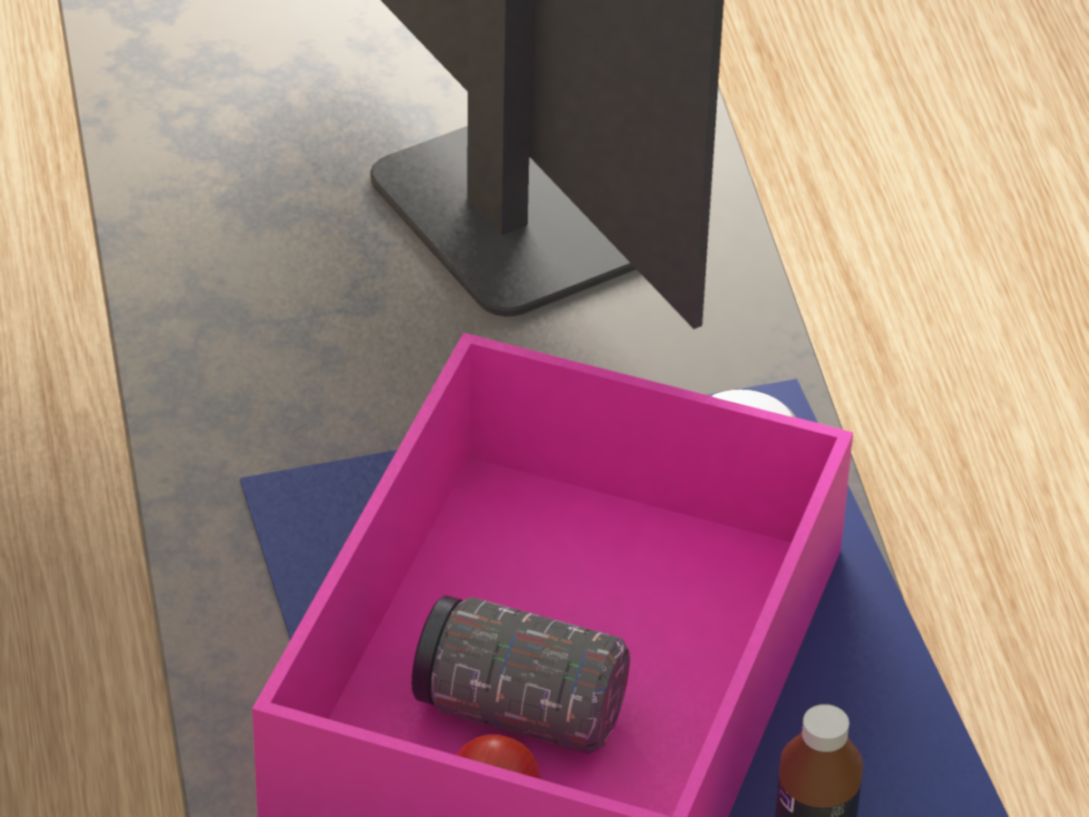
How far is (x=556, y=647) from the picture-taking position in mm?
2554

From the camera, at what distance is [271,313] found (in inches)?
115.54

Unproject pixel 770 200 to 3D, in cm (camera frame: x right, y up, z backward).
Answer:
(26.6, 24.6, -437.4)

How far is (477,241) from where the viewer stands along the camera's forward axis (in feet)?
9.804

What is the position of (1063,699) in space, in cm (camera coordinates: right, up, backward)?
(53.2, -29.8, -380.0)

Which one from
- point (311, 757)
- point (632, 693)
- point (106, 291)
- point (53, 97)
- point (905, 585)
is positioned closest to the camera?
point (311, 757)

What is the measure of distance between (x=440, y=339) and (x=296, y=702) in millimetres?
474

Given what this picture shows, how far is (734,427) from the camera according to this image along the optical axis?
8.838 feet

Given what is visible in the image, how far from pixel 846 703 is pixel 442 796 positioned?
341 millimetres

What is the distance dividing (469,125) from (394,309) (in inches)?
6.39

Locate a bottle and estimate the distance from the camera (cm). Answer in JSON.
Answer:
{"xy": [820, 768], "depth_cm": 244.8}

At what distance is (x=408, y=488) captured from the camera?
2.666m

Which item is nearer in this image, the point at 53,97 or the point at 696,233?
the point at 696,233

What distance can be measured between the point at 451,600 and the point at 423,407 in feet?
0.529

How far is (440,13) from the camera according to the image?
9.874 feet

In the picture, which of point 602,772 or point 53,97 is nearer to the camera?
point 602,772

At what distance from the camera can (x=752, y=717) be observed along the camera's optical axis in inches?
100.59

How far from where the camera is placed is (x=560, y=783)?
2.574m
